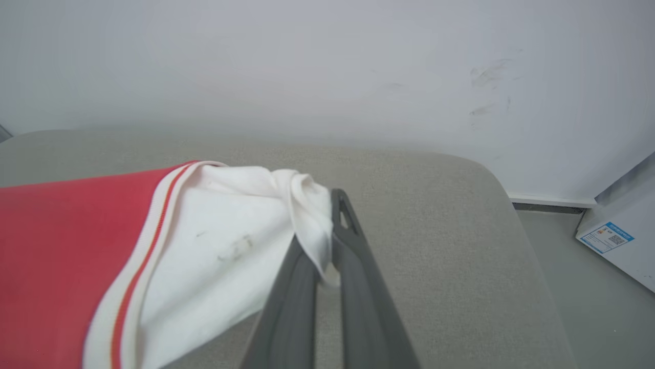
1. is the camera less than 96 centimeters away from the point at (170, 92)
yep
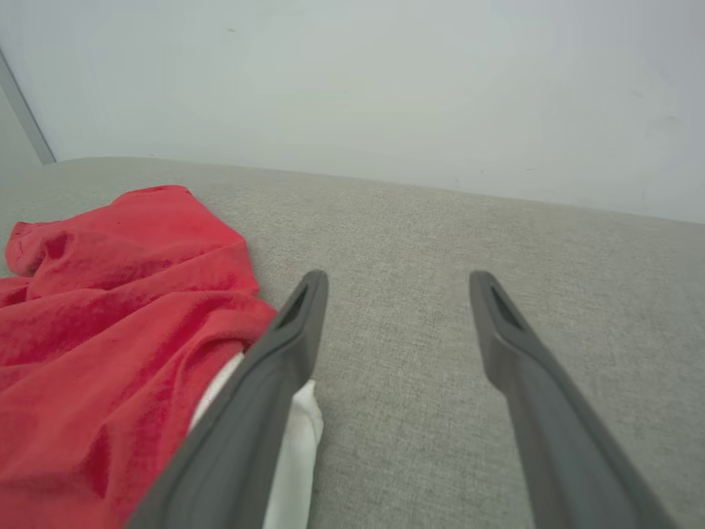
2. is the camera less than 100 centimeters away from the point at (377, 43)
yep
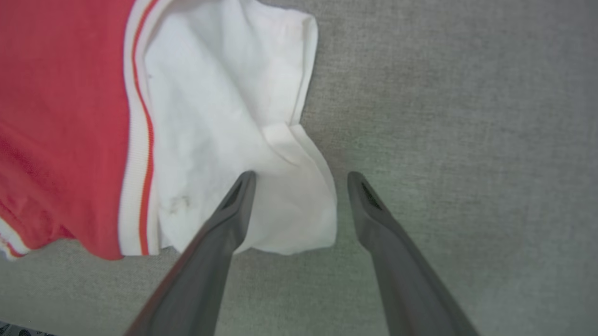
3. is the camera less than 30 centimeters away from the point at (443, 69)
yep
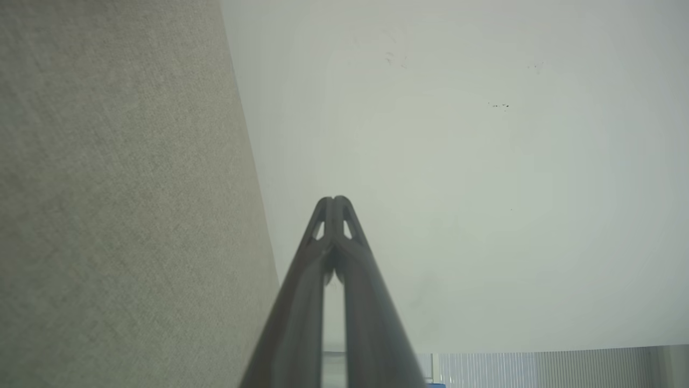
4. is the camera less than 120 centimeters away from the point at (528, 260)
yep
